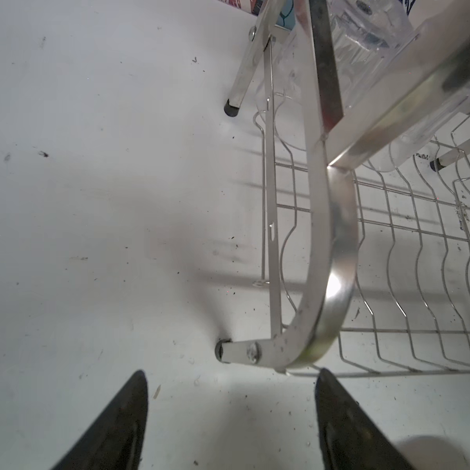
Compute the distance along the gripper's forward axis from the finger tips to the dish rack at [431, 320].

15.2 cm

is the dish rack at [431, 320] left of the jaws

No

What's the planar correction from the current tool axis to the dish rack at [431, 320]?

Right 22.3 cm / down 12.5 cm

